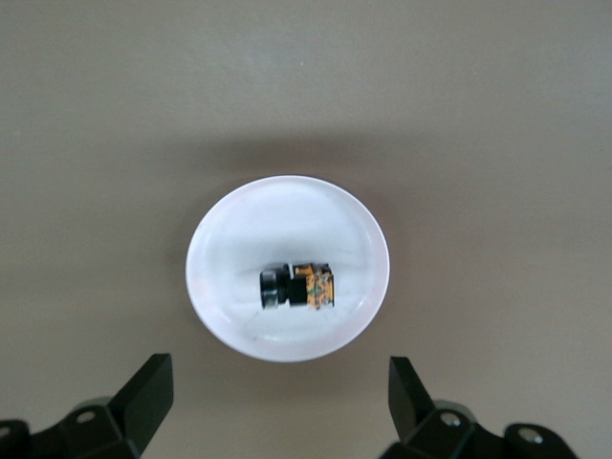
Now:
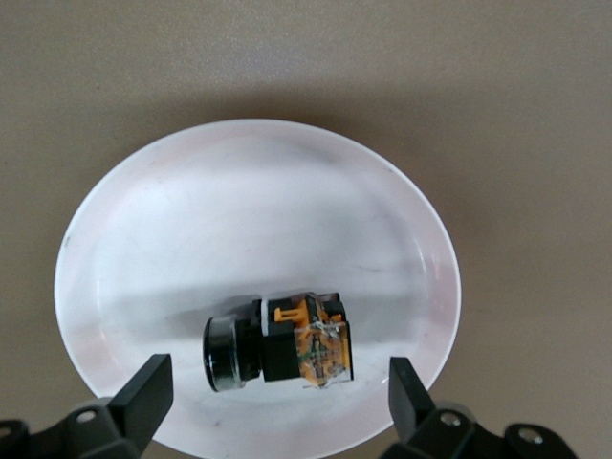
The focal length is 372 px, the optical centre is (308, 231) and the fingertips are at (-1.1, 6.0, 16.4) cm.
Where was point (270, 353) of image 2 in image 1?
[293, 289]
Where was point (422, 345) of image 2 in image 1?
[370, 295]
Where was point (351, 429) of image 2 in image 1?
[332, 339]
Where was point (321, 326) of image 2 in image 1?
[319, 275]
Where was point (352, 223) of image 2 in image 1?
[337, 226]
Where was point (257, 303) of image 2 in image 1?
[287, 265]
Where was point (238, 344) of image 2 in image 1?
[277, 284]
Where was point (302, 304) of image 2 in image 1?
[309, 267]
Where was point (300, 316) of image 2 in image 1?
[309, 271]
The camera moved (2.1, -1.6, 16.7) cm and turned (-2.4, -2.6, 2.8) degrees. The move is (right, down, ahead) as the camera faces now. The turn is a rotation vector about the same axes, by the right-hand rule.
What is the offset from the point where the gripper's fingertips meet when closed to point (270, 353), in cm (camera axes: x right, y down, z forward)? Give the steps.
Match in image 1: (293, 289)
Lens distortion: small
Without the rotation = (293, 289) rotated by (2.4, 2.6, -2.8) degrees = (312, 273)
Disparity in y = 273 - 353 = -80 px
Pixels from centre = 273 - 231 = 42 px
Depth = (focal length * move down - pixels from centre * move ahead) / disparity = (372 * (-1.6) - 42 * 16.7) / (-80) = (-595.2 - 701.4) / (-80) = -1296.6 / (-80) = 16.2 cm
Right of the camera = (x - centre x) * depth / focal length = (270 - 308) * 16.2 / 372 = -1.7 cm
Down from the camera = (y - centre y) * depth / focal length = (353 - 231) * 16.2 / 372 = 5.3 cm
From the fingertips = (right, down, depth) - fingertips = (-1.7, 5.3, 16.2) - (-1.1, 6.0, 16.4) = (-0.6, -0.7, -0.2) cm
Between the fingers? yes
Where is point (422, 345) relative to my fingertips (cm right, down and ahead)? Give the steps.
Match in image 1: (370, 295)
Lens distortion: small
Without the rotation = (370, 295) rotated by (2.4, 2.6, -2.8) degrees = (390, 276)
Disparity in y = 276 - 345 = -69 px
Pixels from centre = 276 - 231 = 45 px
Depth = (focal length * move down - pixels from centre * move ahead) / disparity = (372 * (-1.6) - 45 * 16.7) / (-69) = (-595.2 - 751.5) / (-69) = -1346.7 / (-69) = 19.5 cm
Right of the camera = (x - centre x) * depth / focal length = (422 - 308) * 19.5 / 372 = 6.0 cm
Down from the camera = (y - centre y) * depth / focal length = (345 - 231) * 19.5 / 372 = 6.0 cm
From the fingertips = (right, down, depth) - fingertips = (6.0, 6.0, 19.5) - (-1.1, 6.0, 16.4) = (7.1, 0.0, 3.1) cm
Between the fingers? no
